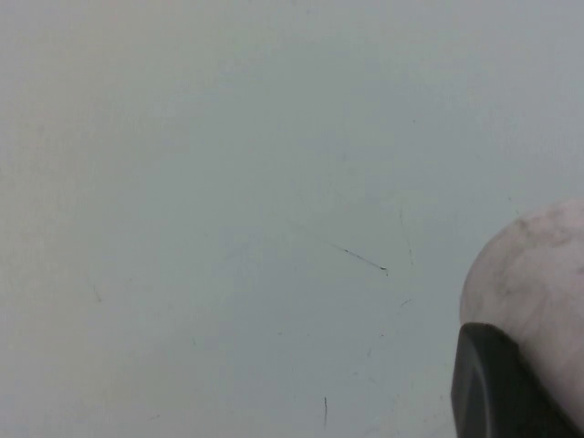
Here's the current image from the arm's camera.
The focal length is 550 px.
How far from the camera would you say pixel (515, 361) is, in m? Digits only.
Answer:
0.096
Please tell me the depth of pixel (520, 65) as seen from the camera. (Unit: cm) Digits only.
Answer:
29.0
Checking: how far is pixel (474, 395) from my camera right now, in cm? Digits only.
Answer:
10.2
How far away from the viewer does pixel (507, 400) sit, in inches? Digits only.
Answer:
3.3
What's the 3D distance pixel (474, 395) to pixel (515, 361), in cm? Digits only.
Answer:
1.1
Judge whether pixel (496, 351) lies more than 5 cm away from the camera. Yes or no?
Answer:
yes
